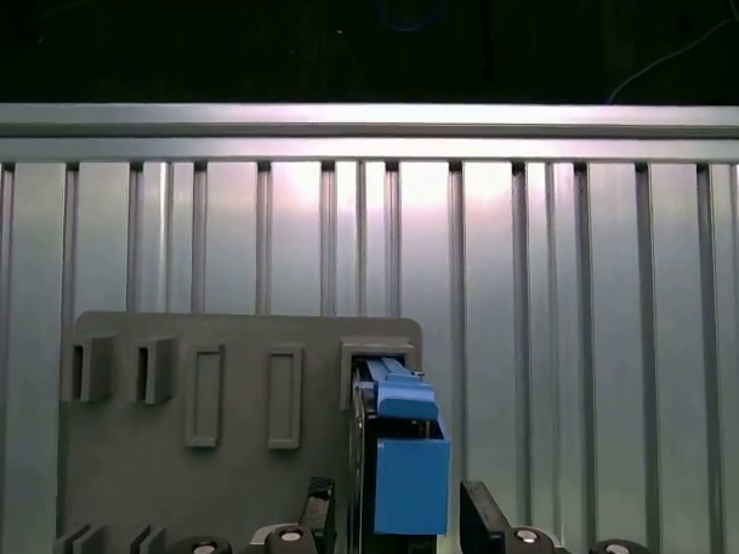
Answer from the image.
What's the distance from my viewpoint to the spot at (x=143, y=461)?
A: 40.5 centimetres
B: 27.7 centimetres
C: 18.9 centimetres
D: 12.9 centimetres
Answer:
B
Could you estimate how far the disk located at (x=403, y=458) is from the camera?
A: 6.4 centimetres
B: 58.8 centimetres
C: 13.4 centimetres
D: 28.0 centimetres
Answer:
C
camera to the spot at (x=415, y=246) distance pls
A: 29.7 centimetres
B: 18.2 centimetres
Answer:
A
The spot at (x=681, y=182) or the spot at (x=254, y=101): which one is nearer the camera?
A: the spot at (x=681, y=182)
B: the spot at (x=254, y=101)
Answer:
A
Find which of the spot at (x=112, y=67) and the spot at (x=260, y=140) lies farther from the camera.
A: the spot at (x=112, y=67)
B: the spot at (x=260, y=140)
Answer:
A
